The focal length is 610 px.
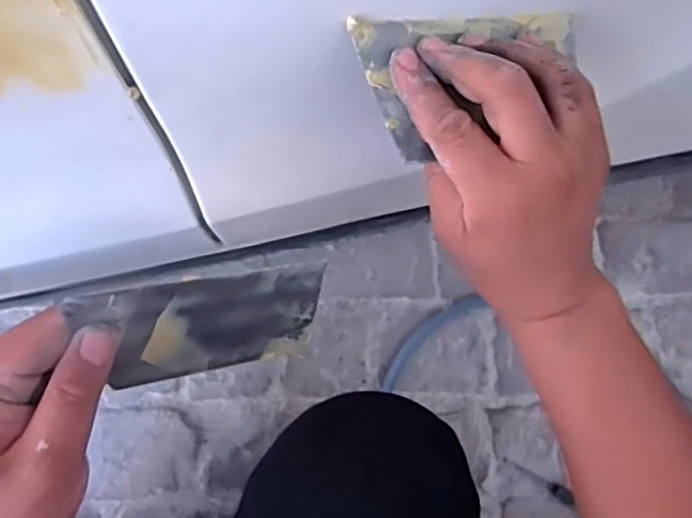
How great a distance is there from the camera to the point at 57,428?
10.94 inches

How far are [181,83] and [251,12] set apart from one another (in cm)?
6.7

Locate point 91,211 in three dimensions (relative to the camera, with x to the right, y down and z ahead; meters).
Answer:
(-0.187, -0.035, 0.451)

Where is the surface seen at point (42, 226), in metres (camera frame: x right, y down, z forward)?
(-0.225, -0.025, 0.456)

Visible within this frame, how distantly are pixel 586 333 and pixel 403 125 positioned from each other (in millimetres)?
152

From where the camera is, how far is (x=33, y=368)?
11.27 inches

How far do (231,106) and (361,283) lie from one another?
0.56m

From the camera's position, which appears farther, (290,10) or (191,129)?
(191,129)

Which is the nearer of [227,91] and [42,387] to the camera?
[42,387]

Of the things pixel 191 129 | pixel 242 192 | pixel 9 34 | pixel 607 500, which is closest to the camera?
pixel 9 34

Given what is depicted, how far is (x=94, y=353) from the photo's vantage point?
0.30m

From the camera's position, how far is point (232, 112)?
1.229ft

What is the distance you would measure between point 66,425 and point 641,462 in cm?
29.0

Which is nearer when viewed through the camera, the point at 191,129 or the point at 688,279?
the point at 191,129

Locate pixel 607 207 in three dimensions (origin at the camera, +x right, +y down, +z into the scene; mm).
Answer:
(403, -80, 946)

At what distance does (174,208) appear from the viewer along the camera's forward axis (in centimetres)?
45.7

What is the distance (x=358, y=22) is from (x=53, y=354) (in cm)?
22.0

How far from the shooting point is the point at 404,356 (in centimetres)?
87.3

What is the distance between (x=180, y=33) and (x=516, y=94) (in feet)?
0.54

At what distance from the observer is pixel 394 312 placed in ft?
2.98

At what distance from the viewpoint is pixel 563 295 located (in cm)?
33.5

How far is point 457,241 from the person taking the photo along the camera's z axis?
1.094 feet

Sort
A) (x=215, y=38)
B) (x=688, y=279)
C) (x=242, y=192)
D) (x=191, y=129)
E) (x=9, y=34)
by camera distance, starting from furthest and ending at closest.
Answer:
(x=688, y=279)
(x=242, y=192)
(x=191, y=129)
(x=215, y=38)
(x=9, y=34)
